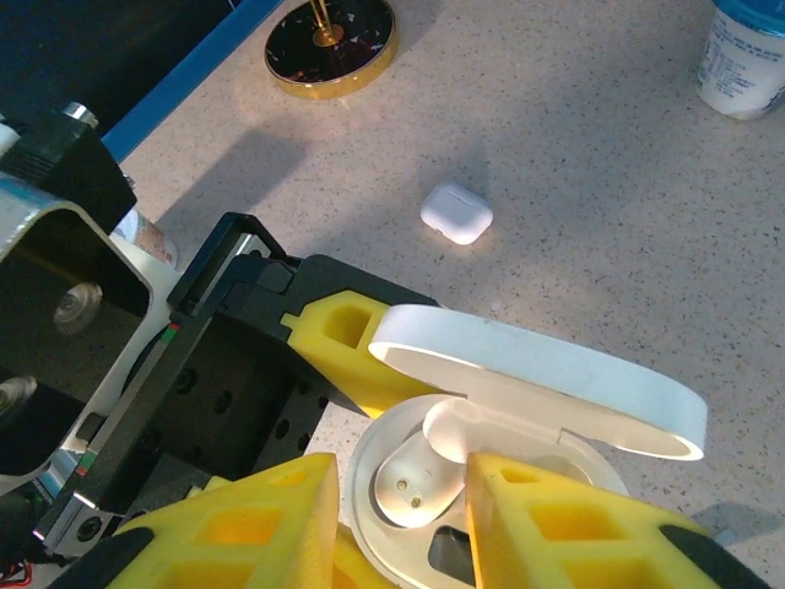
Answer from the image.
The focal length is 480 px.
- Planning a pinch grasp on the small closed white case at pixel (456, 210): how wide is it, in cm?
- 5.8 cm
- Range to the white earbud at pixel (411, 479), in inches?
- 3.8 in
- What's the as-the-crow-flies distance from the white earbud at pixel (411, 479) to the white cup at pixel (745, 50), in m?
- 0.428 m
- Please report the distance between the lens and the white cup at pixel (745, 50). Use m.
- 0.356 m
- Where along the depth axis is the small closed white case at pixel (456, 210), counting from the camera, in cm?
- 40.6 cm
